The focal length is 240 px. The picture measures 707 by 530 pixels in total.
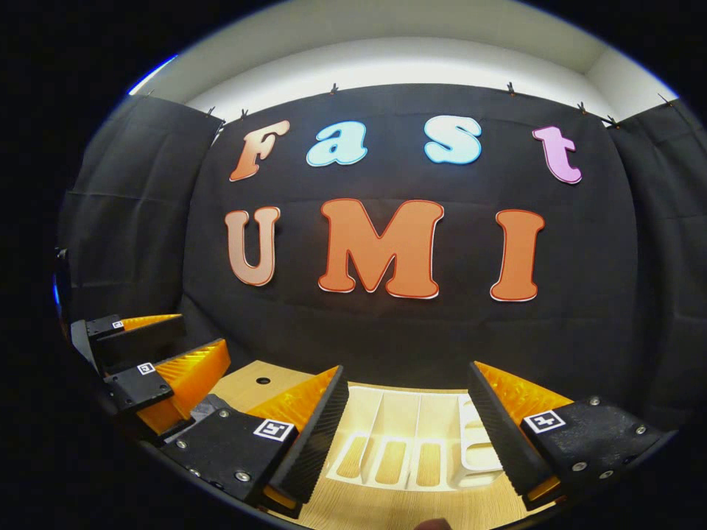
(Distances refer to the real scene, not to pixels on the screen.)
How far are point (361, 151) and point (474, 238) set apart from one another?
0.498m

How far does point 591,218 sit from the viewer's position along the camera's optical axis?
48.8cm

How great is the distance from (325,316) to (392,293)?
0.246m

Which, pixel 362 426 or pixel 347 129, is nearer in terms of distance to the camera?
pixel 362 426

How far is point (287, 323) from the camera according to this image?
821 mm

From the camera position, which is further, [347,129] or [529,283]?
[347,129]

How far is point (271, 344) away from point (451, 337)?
0.662 metres

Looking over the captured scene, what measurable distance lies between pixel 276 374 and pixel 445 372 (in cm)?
63.2

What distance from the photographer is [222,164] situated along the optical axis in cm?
88.9

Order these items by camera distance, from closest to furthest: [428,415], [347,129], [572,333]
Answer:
[428,415], [572,333], [347,129]

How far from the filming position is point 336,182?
746 mm

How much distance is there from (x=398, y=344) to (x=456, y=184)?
596 millimetres

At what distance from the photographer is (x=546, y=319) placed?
551 mm

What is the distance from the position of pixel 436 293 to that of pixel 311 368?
1.871 ft

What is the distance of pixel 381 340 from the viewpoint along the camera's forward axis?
2.349ft

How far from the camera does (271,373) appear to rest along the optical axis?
32.01 inches

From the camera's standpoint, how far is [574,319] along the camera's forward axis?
0.515 meters

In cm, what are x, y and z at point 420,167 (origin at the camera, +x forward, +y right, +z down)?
(66.1, 19.5, -34.9)

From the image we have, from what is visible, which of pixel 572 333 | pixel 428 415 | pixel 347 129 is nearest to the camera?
pixel 428 415

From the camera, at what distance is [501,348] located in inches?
23.61

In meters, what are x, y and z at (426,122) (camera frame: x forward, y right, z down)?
(0.659, 0.226, -0.570)

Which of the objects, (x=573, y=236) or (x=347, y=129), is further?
(x=347, y=129)

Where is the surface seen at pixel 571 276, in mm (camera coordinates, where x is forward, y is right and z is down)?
(522, 690, 37)
